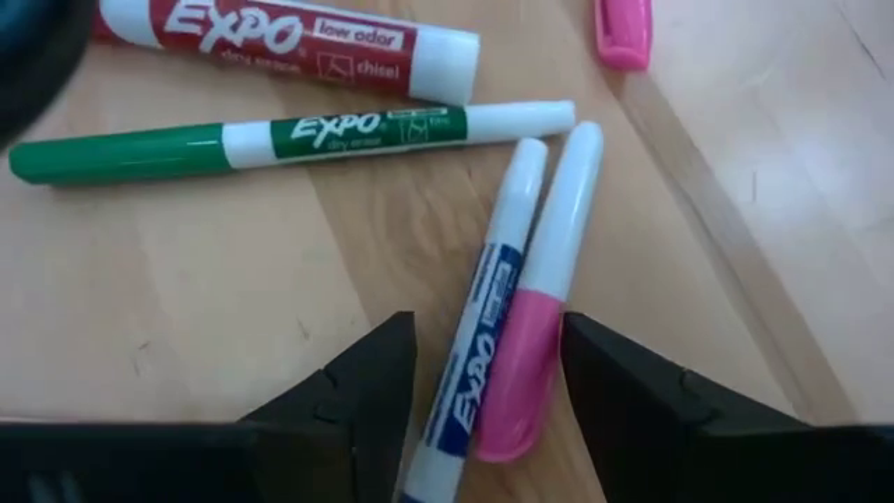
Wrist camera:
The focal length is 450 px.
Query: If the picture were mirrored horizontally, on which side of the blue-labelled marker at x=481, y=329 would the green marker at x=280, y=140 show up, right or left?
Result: Right.
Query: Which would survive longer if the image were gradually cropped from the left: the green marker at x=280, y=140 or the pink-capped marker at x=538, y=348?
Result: The pink-capped marker.
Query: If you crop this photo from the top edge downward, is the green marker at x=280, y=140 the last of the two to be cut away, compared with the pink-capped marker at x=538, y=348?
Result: No.
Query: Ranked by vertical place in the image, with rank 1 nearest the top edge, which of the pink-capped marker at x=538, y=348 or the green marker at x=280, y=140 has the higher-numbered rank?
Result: The pink-capped marker.
